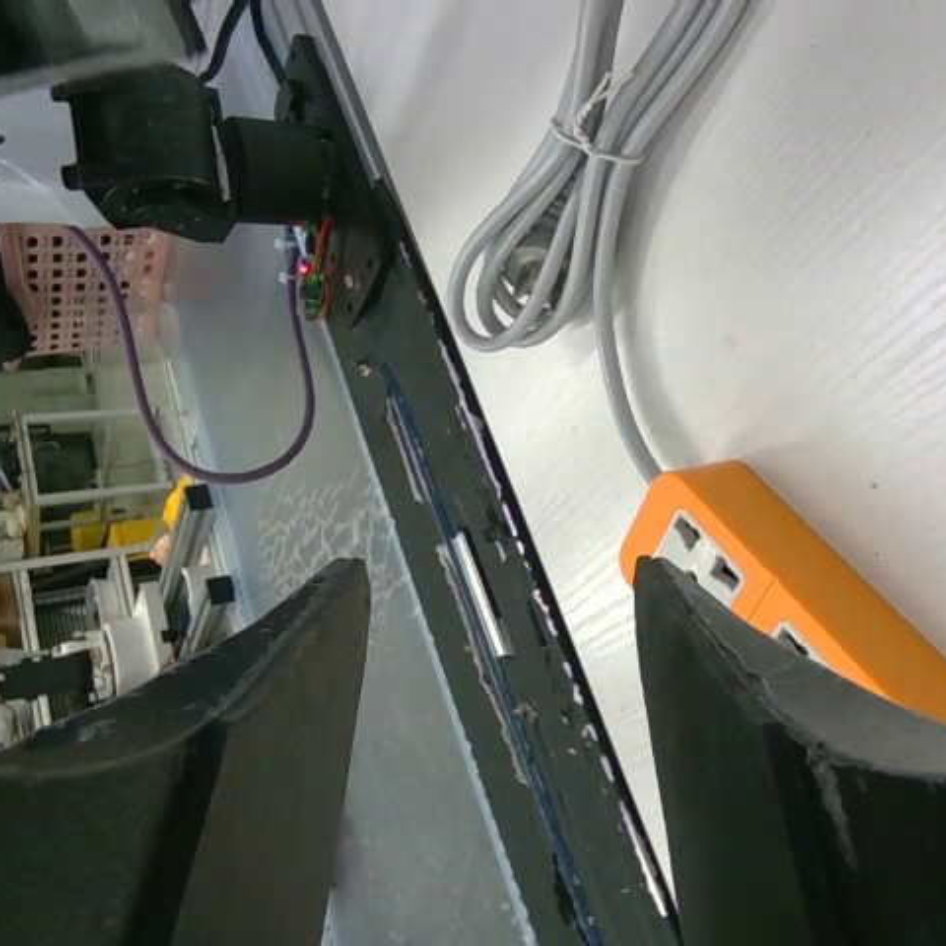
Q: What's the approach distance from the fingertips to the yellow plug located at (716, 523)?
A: approximately 72 mm
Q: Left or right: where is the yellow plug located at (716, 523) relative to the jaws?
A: right
